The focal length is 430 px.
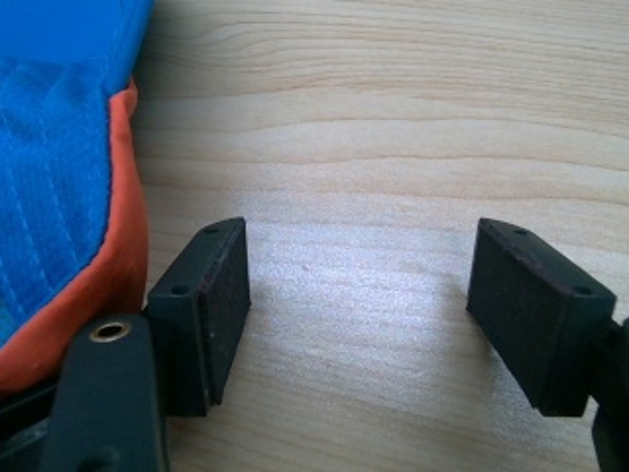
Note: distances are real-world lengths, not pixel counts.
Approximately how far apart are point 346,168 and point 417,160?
0.023 metres

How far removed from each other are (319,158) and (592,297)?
91mm

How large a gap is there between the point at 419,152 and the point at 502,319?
70 millimetres

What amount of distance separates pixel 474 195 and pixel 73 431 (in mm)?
119

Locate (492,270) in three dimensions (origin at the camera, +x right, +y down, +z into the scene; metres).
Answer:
(0.037, 0.007, 0.088)

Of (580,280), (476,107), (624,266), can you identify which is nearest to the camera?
(580,280)

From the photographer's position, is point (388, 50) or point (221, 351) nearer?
point (221, 351)

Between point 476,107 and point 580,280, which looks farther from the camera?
point 476,107

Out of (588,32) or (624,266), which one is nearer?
(624,266)

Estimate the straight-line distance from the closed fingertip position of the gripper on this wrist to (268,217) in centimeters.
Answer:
3.3

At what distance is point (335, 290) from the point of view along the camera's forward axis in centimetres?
11.8

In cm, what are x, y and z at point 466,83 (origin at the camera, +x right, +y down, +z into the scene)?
(5.5, -5.5, 15.2)

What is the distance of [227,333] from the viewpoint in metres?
0.081

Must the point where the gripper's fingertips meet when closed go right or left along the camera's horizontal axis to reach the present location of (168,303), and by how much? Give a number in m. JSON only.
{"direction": "left", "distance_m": 0.035}

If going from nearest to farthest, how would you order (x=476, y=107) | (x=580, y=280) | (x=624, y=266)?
1. (x=580, y=280)
2. (x=624, y=266)
3. (x=476, y=107)

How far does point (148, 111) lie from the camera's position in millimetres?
147

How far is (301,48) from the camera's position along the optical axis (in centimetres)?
16.0

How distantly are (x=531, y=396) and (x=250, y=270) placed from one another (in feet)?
0.247

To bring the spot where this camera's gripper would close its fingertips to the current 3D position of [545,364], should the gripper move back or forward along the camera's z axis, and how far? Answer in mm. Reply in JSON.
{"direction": "back", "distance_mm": 42}

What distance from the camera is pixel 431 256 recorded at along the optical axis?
0.123m

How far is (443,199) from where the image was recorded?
0.131 m

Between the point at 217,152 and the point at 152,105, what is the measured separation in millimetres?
32

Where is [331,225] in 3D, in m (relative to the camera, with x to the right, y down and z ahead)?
(0.005, -0.003, 0.127)

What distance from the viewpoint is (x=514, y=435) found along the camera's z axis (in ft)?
0.333

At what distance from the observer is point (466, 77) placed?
0.154m

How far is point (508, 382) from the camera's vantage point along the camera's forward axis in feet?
0.352

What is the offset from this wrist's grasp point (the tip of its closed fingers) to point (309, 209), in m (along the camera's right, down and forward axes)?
(-0.013, -0.014, 0.017)
